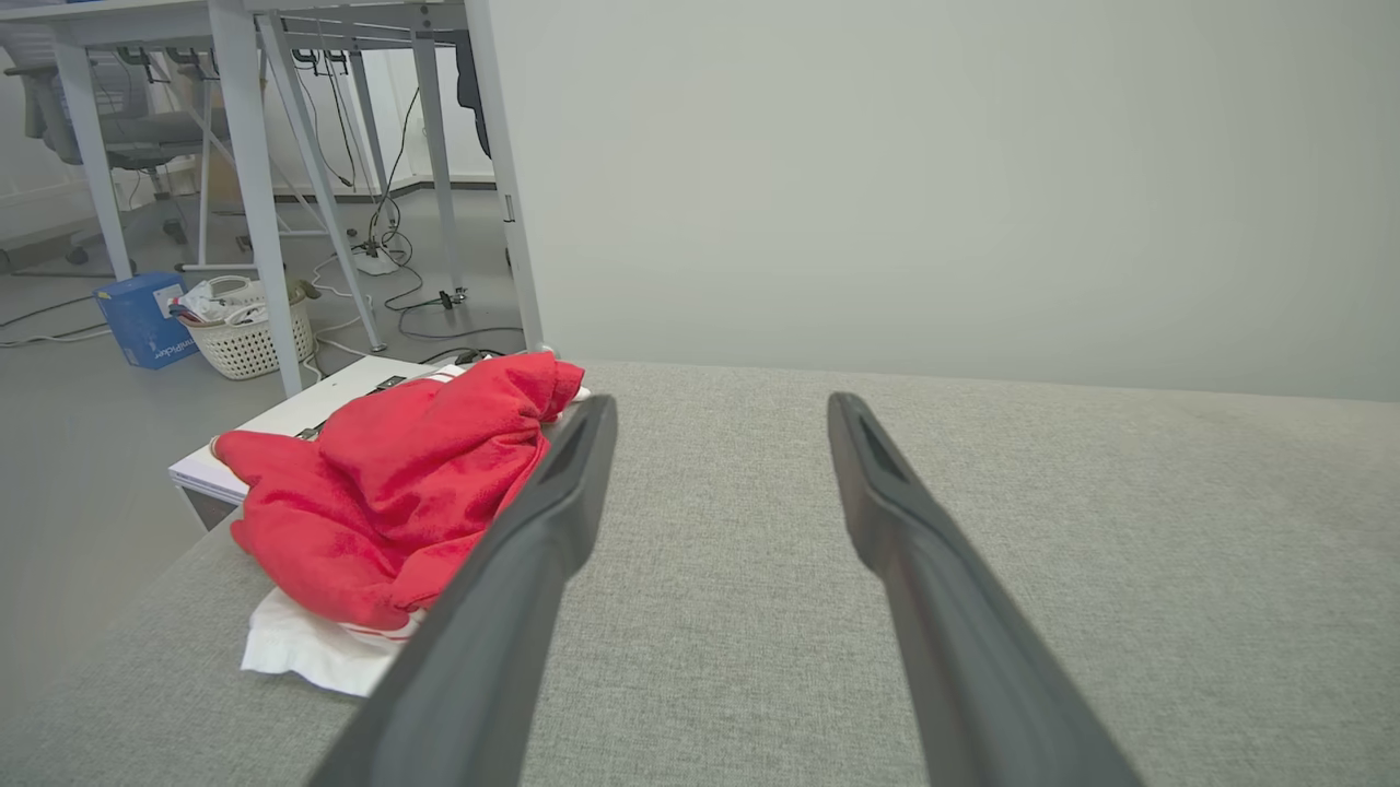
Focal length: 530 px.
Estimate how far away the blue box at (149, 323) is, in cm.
122.9
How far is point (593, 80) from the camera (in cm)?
58.7
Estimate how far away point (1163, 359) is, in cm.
62.6
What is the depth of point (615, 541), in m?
0.292
